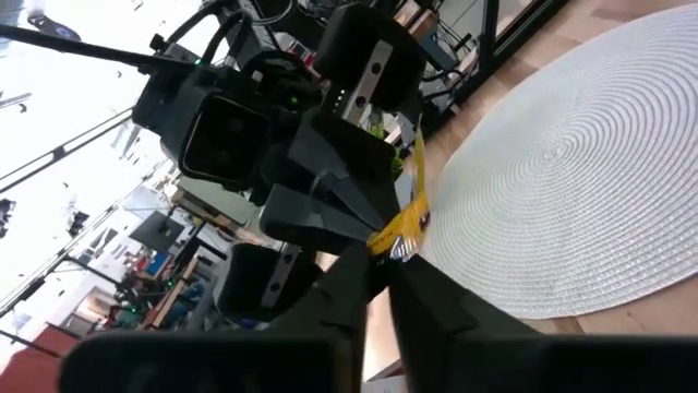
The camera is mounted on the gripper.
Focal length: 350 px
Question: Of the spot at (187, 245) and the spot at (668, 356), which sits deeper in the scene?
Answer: I think the spot at (187, 245).

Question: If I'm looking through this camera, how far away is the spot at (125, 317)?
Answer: That's 11.9 feet.

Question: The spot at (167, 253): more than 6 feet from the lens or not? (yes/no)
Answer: Yes

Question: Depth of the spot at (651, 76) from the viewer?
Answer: Its depth is about 1.1 feet.

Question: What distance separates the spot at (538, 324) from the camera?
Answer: It's 0.9 feet away.

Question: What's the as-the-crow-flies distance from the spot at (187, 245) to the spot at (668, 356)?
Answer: About 14.7 feet.

